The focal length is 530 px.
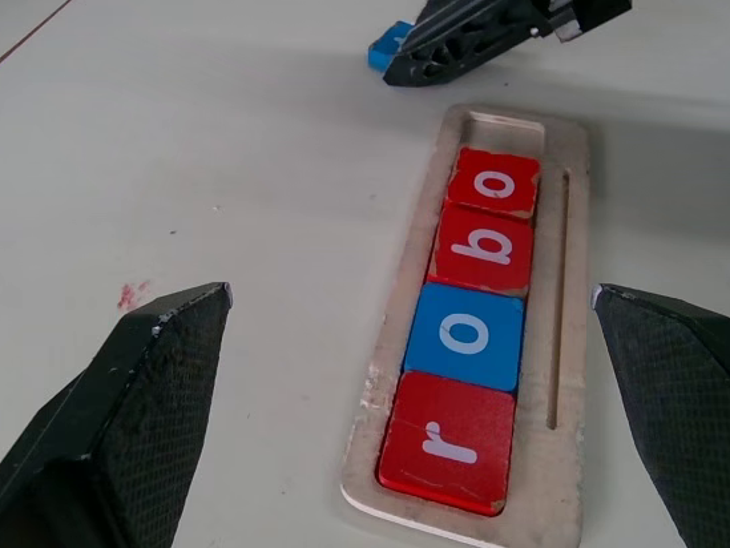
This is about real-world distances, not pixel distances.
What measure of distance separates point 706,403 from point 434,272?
0.10 meters

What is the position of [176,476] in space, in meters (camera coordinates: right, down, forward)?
(-0.027, 0.029, 0.075)

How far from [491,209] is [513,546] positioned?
10.4 centimetres

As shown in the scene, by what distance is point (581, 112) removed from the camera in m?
0.22

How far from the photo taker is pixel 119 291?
0.17 metres

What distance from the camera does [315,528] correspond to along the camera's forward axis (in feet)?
0.42

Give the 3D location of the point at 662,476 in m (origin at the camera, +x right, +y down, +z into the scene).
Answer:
(0.046, 0.031, 0.081)

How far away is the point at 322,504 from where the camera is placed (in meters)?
0.13

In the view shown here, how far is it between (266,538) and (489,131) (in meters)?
0.17

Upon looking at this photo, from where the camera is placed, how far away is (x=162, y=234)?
18.1cm

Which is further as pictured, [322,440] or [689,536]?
[322,440]

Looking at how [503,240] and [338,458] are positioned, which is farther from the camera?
[503,240]

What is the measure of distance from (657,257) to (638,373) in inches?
4.29

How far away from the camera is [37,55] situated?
244 millimetres

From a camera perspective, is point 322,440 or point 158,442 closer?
point 158,442

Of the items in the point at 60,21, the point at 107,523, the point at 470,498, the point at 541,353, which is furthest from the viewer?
the point at 60,21

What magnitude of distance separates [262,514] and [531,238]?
116 mm

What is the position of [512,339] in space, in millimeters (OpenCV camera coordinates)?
(43, 19, 152)

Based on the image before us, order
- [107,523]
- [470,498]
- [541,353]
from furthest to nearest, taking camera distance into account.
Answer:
[541,353] → [470,498] → [107,523]

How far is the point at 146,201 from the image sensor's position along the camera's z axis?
7.47 inches

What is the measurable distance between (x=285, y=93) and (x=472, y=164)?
0.288 feet

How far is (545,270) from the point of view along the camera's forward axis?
0.17 meters

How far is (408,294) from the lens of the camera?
0.17 meters
